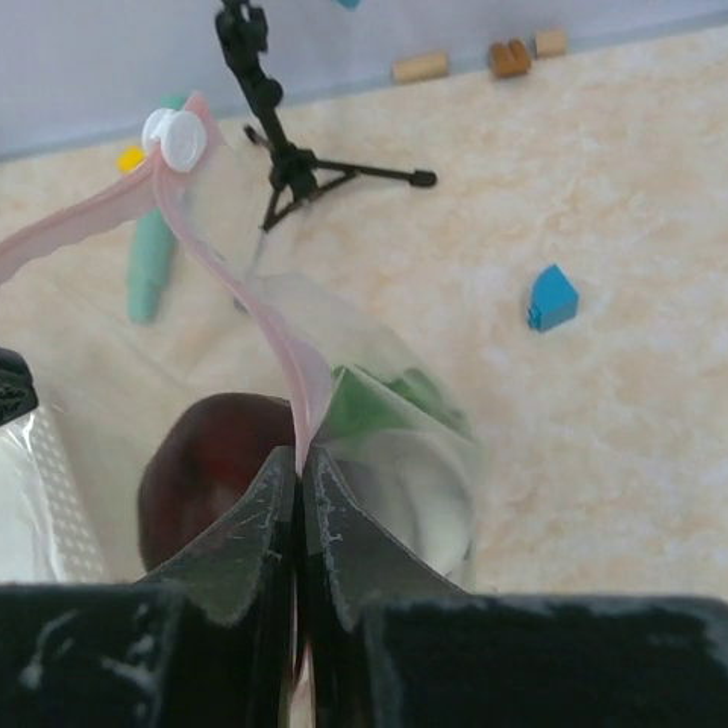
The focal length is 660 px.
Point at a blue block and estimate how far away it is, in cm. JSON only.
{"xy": [552, 302], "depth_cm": 46.1}
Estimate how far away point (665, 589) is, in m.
0.400
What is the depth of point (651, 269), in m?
0.485
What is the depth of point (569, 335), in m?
0.480
